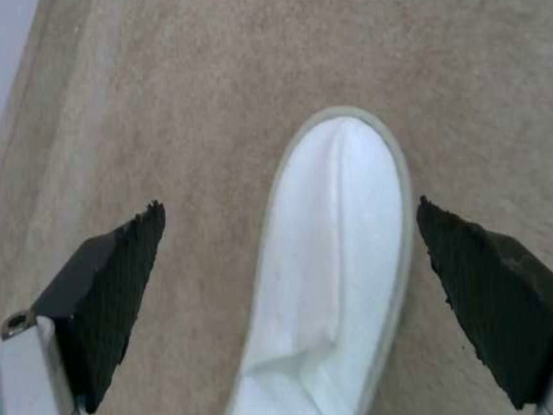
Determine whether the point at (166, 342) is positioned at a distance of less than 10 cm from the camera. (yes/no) No.
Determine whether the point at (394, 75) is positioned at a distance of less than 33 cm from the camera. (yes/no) Yes.
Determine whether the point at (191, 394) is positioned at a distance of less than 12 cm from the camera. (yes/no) No.
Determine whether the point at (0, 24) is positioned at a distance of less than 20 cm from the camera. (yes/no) No.
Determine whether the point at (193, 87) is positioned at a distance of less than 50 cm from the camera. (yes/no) Yes.
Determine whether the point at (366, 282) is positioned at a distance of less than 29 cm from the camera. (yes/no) Yes.
